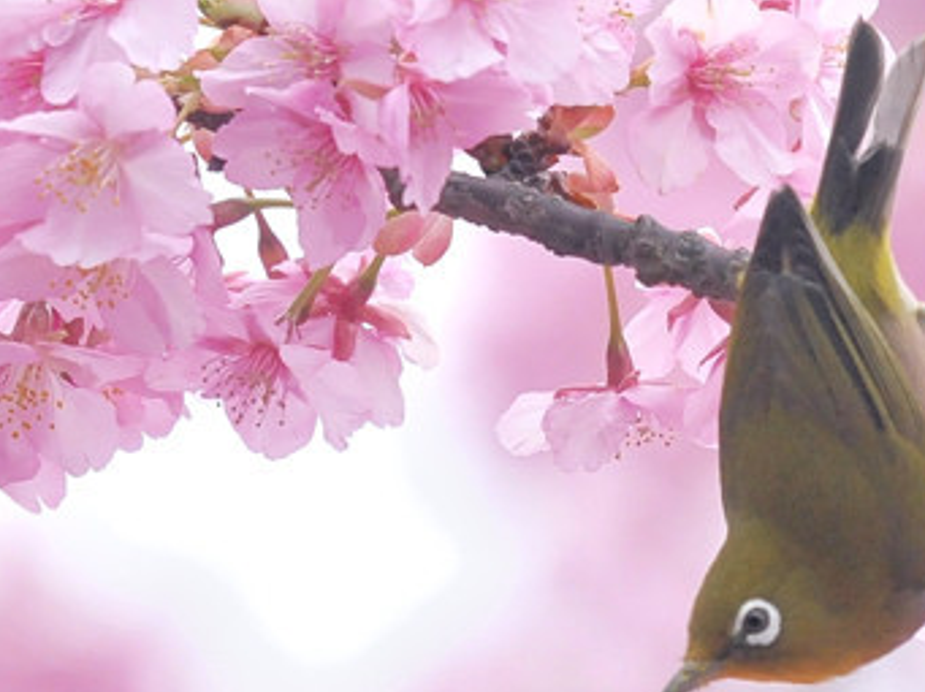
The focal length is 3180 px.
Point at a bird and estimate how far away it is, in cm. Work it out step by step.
Position in the image: (831, 419)
Edge pixels: (798, 679), (874, 33)
Apparent span = sqrt((874 - 798)^2 + (679 - 33)^2) = 650 px
True span ≈ 9.1 cm
Distance = focal length * true span / apparent span = 3180 * 9.1 / 650 = 44.5 cm
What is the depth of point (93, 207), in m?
0.440
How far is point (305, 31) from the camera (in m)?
0.449
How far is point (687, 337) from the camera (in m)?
0.517
